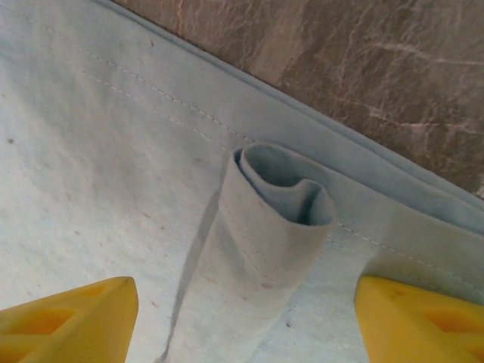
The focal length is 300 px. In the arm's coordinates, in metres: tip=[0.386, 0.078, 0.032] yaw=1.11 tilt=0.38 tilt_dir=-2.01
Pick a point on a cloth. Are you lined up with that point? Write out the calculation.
Cloth: pixel (123, 120)
Spot straight below the gripper: (247, 287)
Offset right in the picture ≈ -0.048 m
Offset up in the picture ≈ 0.047 m
Picture right, in the arm's axes = (cos(yaw), sin(yaw)) = (cos(1.11), sin(1.11)) = (0.445, 0.896)
Picture up, in the arm's axes = (-sin(yaw), cos(yaw)) = (-0.896, 0.445)
Move = offset right × picture right + offset up × picture up = -0.048 × (0.445, 0.896) + 0.047 × (-0.896, 0.445) = (-0.063, -0.022) m
Goal = tip + move = (0.386, 0.078) + (-0.063, -0.022) = (0.323, 0.056) m
Distance to move = √((-0.063)² + (-0.022)²) = 0.067 m
Lined up (within 0.02 m)? 0.067 ≥ 0.02, so no
